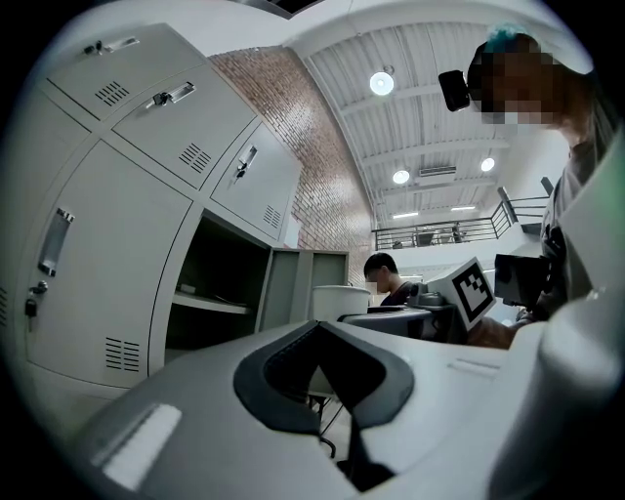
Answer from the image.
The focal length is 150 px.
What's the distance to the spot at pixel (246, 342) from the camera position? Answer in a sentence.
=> In this image, the depth of the spot at pixel (246, 342) is roughly 7.2 cm.
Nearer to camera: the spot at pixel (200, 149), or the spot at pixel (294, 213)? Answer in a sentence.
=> For the spot at pixel (200, 149) versus the spot at pixel (294, 213), closer to the camera is the spot at pixel (200, 149).
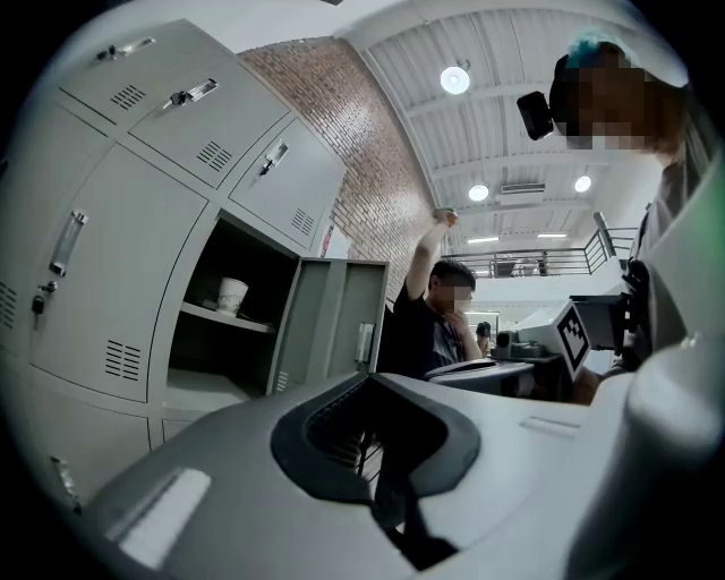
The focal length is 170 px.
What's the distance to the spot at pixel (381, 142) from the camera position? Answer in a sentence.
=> In this image, the depth of the spot at pixel (381, 142) is roughly 190.4 cm.
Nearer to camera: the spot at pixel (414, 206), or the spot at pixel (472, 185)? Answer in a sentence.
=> For the spot at pixel (414, 206) versus the spot at pixel (472, 185), closer to the camera is the spot at pixel (414, 206).
